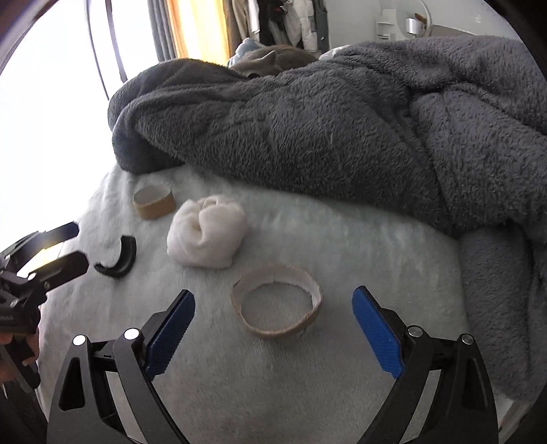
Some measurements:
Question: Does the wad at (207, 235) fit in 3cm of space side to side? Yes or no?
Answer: No

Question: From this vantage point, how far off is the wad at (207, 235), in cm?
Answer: About 13.0cm

